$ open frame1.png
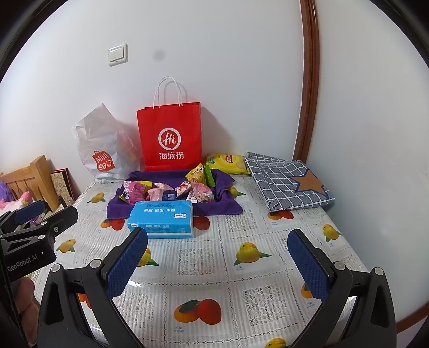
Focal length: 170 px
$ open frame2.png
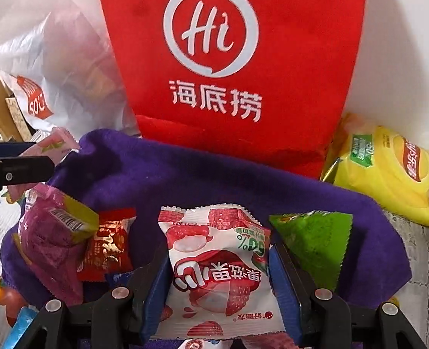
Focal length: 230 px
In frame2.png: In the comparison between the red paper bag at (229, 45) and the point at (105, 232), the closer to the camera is the red paper bag at (229, 45).
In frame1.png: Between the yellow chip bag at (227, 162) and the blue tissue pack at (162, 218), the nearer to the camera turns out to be the blue tissue pack.
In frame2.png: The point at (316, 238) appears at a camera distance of 0.150 m.
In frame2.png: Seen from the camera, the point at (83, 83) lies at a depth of 0.244 m.
